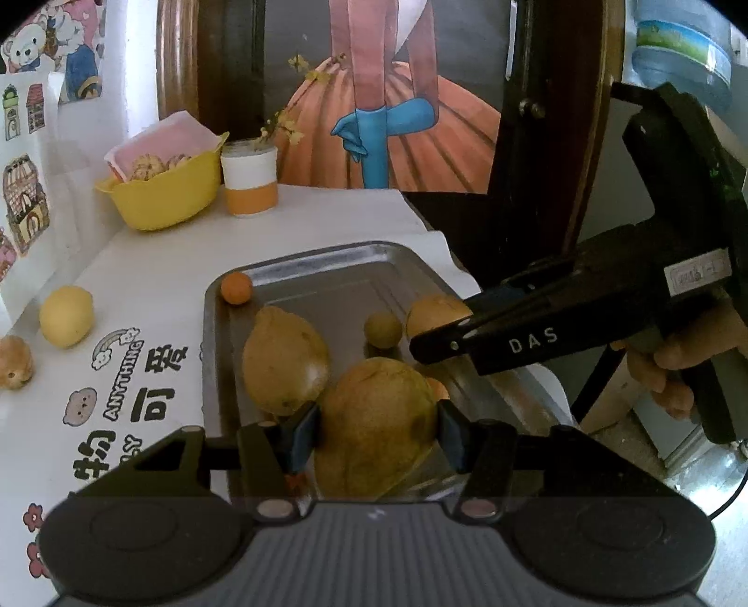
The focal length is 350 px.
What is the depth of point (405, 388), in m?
0.135
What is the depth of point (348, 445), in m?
0.128
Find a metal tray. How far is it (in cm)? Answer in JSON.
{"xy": [333, 287], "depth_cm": 31.9}
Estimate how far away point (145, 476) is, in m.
0.061
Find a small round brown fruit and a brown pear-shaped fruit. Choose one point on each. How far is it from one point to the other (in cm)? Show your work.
Small round brown fruit: at (383, 327), depth ≈ 24.6 cm
Brown pear-shaped fruit: at (286, 357), depth ≈ 18.7 cm
Difference across the image ≈ 5.6 cm
Depth difference = 24.6 - 18.7 = 5.9 cm
Total distance = sqrt(difference across the image^2 + depth difference^2) = sqrt(5.6^2 + 5.9^2) = 8.1 cm
